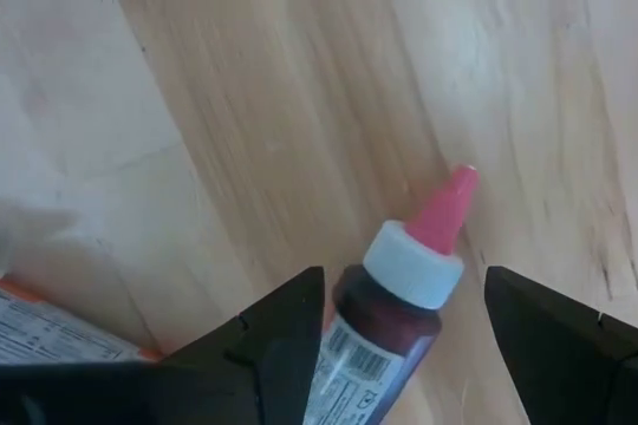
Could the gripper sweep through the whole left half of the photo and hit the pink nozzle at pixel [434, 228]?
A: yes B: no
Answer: B
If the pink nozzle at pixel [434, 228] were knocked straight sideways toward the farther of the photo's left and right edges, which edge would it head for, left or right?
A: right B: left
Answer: B
